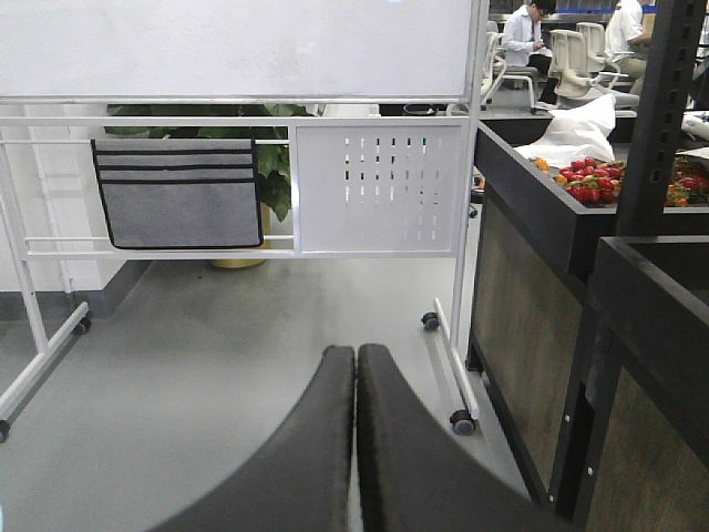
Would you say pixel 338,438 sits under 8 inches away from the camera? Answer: yep
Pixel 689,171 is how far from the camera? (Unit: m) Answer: 1.159 meters
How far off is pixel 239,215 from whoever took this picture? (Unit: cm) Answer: 143.9 centimeters
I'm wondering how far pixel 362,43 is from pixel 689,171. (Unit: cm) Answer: 76.5 centimeters
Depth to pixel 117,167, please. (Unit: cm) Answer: 138.5 centimeters
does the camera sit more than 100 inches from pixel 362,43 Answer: nope
